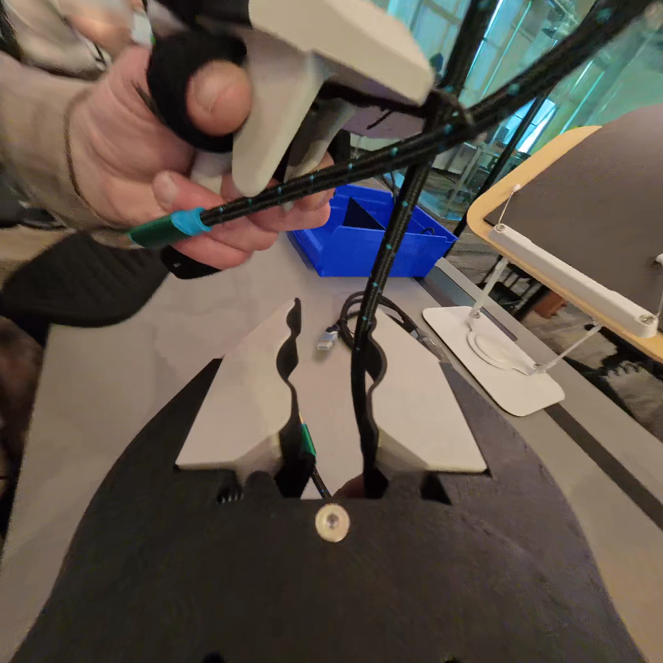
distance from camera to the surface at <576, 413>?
0.433 meters
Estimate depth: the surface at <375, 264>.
0.101 meters
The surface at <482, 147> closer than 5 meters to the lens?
Yes
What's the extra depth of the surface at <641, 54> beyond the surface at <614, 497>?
3.338 meters
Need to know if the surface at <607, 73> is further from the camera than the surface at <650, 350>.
Yes
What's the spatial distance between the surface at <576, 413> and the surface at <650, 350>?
0.180 meters
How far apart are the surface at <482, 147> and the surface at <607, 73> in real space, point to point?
2.583 meters
